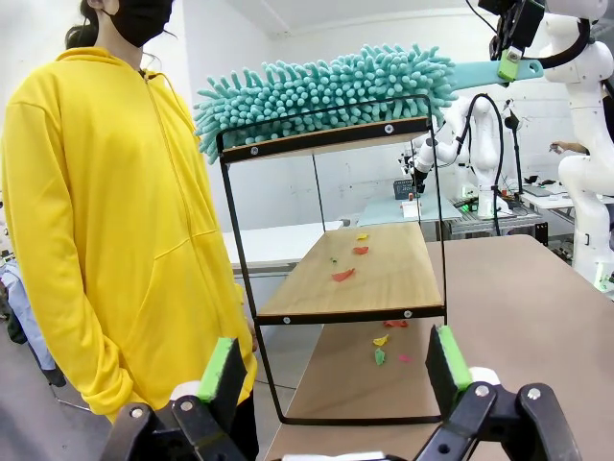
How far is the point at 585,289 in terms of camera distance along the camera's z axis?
1.864 ft

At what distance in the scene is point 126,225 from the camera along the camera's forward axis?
0.454 metres

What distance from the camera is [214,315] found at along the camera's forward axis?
607 millimetres

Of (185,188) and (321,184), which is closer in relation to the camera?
(185,188)

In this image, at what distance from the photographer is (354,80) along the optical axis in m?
0.302

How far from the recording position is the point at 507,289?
656mm

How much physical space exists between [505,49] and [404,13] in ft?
11.448

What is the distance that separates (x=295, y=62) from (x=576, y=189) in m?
3.176

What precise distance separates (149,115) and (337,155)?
3110mm

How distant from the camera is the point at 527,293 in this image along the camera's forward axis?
0.618m

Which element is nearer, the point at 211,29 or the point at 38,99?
the point at 38,99

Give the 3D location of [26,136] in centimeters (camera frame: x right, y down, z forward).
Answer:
(-35.6, -13.8, 30.6)

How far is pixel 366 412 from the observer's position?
0.406m

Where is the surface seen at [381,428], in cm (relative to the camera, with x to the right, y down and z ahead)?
(8.1, 21.6, 37.2)

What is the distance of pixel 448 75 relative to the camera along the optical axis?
291mm

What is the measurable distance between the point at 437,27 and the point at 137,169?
359.4cm

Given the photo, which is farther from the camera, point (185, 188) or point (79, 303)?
point (185, 188)

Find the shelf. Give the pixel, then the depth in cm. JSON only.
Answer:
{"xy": [383, 279], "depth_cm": 41.7}
